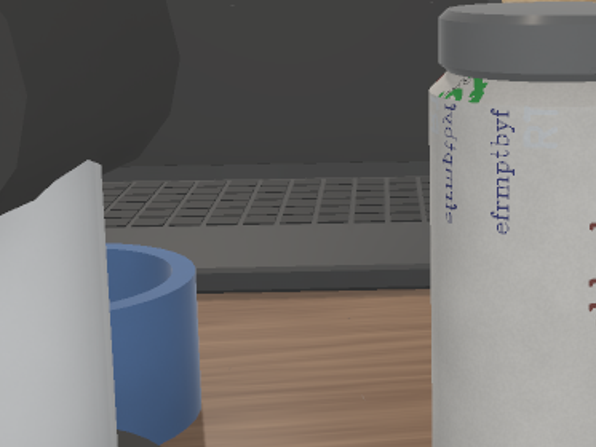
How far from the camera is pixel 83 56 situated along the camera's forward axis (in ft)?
0.81

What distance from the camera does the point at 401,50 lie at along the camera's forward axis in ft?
2.49

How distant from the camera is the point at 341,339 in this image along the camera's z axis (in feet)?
1.60

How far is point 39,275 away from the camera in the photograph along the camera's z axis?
259mm

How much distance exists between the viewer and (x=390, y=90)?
0.75 meters

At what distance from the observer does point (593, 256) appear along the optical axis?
272 mm

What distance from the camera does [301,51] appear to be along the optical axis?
0.76 metres

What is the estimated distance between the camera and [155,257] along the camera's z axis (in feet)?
1.43

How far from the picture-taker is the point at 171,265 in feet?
1.39
